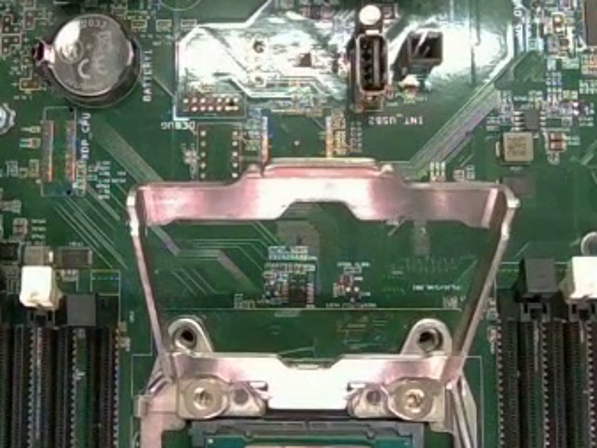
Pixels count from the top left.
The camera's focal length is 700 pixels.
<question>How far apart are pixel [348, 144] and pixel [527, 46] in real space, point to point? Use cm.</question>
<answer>Around 4.9 centimeters.</answer>
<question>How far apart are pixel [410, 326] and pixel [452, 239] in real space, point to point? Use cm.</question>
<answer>Around 2.2 centimeters.</answer>
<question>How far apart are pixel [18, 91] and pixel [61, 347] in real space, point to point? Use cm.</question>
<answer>Around 6.3 centimeters.</answer>
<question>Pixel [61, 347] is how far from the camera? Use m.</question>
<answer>It's roughly 0.157 meters from the lens.</answer>
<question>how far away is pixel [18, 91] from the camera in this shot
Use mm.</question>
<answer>The camera is 165 millimeters from pixel [18, 91].</answer>
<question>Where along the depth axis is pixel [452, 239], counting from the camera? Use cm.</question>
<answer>About 16.5 centimeters.</answer>
